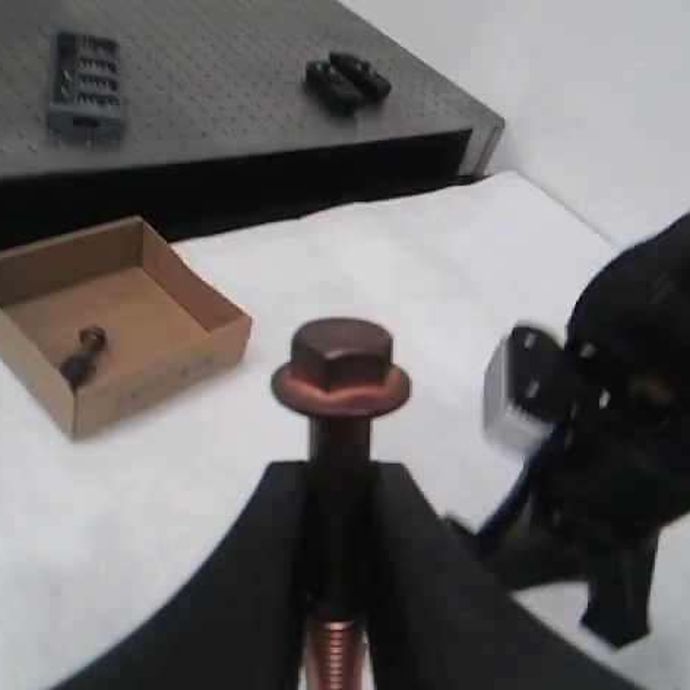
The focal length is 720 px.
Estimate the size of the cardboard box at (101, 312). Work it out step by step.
Physical size ≈ 14.5 cm
Endpoints: (3, 359), (191, 271)
Apparent size = √((191 − 3)² + (359 − 271)²) = 208 px
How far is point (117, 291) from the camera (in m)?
0.562
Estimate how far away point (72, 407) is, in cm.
43.7
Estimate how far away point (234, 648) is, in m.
0.067
